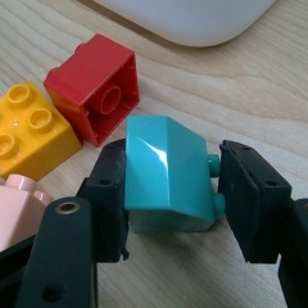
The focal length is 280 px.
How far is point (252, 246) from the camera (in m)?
0.075
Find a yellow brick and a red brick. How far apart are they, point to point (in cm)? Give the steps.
Yellow brick: at (21, 131), depth ≈ 10.7 cm
Red brick: at (94, 86), depth ≈ 10.0 cm
Gap across the image ≈ 3.3 cm
Depth gap = 10.7 − 10.0 = 0.7 cm
Total distance = √(gap across the image² + depth gap²) = √(3.3² + 0.7²) = 3.4 cm
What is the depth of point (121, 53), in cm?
10.7
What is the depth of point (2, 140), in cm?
10.4
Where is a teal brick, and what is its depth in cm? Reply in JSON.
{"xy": [168, 177], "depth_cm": 7.8}
